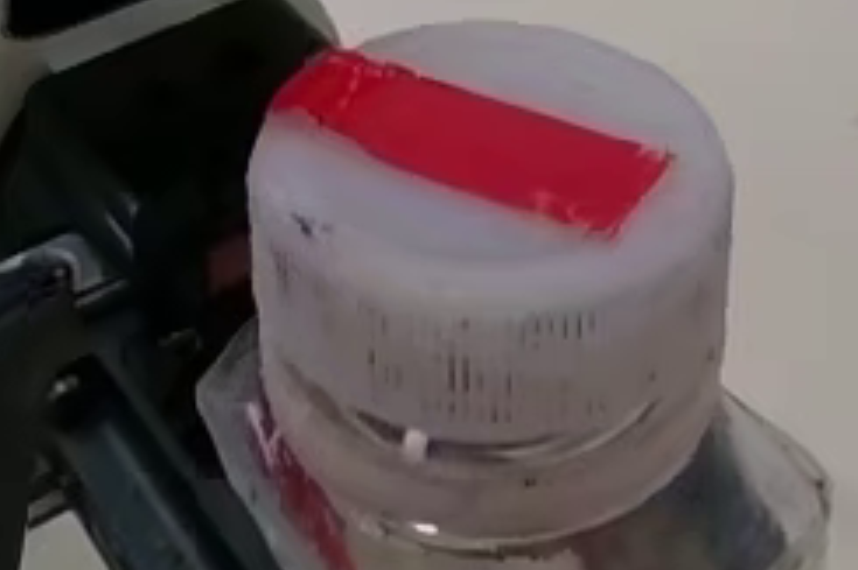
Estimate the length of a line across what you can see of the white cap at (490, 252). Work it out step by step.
Real size: about 4.8 cm
Opposite edges: (490, 26), (490, 533)
Size in the image = 533 - 26 = 507 px
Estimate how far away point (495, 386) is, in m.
0.11
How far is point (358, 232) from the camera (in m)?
0.12
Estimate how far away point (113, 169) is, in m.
0.17
